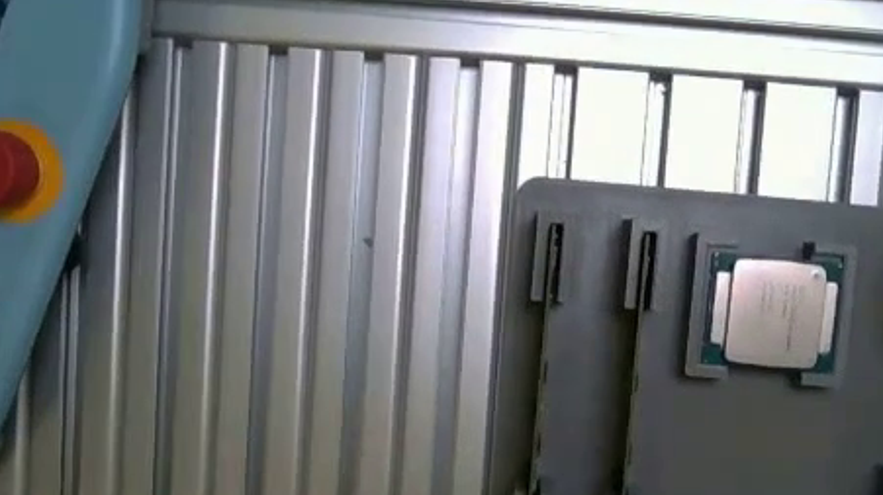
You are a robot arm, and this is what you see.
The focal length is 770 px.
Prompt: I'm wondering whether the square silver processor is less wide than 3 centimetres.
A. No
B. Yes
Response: A

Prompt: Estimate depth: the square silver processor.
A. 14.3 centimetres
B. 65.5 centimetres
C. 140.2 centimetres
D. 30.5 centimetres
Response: D

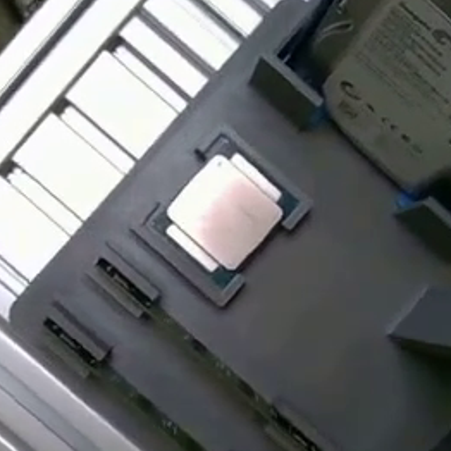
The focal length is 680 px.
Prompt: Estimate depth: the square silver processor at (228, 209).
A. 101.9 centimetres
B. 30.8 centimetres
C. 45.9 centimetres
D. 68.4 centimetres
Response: B

